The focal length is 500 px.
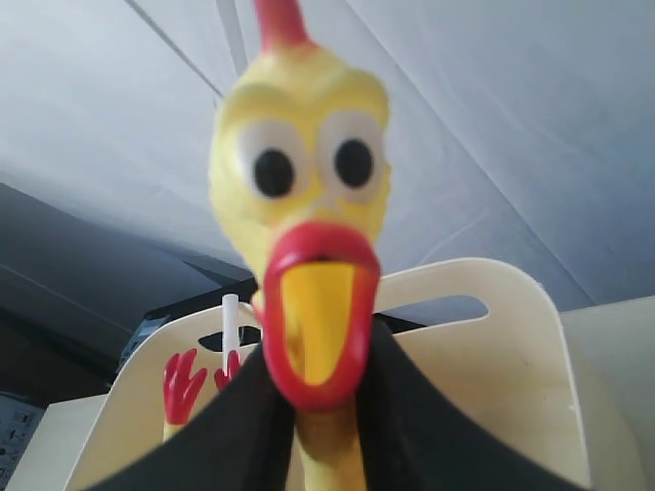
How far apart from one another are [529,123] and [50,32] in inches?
15.53

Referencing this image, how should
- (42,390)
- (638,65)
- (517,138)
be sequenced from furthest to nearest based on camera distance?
(42,390) > (517,138) > (638,65)

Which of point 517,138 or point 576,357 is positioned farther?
point 517,138

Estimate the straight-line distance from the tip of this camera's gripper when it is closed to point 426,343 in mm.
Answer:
215

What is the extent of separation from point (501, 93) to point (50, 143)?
0.47 metres

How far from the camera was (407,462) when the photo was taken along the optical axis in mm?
64

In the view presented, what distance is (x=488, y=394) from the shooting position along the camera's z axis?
1.134 feet

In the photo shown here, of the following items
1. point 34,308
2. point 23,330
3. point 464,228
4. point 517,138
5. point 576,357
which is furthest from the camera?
point 34,308

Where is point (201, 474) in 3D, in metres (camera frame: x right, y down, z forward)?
(-0.015, 0.030, 0.062)

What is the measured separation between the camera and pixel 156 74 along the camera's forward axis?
0.43 metres

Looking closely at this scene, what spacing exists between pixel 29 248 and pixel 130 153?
68.5 centimetres

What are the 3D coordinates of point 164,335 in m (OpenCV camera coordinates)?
(-0.137, 0.094, 0.431)

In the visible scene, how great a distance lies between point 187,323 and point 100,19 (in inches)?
9.90

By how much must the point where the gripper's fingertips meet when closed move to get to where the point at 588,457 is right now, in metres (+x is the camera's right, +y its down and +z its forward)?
(0.086, 0.044, 0.046)

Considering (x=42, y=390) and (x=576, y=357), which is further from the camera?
(x=42, y=390)

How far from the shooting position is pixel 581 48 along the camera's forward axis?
32.9cm

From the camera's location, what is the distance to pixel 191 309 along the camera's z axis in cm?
108.7

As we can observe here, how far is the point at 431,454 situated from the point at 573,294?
549 millimetres

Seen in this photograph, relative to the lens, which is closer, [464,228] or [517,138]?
[517,138]

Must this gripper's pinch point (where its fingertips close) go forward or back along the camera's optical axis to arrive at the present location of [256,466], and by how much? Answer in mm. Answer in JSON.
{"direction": "back", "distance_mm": 56}

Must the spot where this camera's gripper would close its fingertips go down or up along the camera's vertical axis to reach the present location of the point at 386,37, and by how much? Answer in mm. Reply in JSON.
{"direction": "up", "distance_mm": 163}

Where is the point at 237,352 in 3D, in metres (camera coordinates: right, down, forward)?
(-0.057, 0.083, 0.326)

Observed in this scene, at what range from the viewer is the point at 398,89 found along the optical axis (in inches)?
15.29

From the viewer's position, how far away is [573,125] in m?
0.38

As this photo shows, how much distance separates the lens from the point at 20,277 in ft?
3.99

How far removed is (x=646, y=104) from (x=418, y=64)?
15.8cm

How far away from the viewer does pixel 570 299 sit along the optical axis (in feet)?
1.84
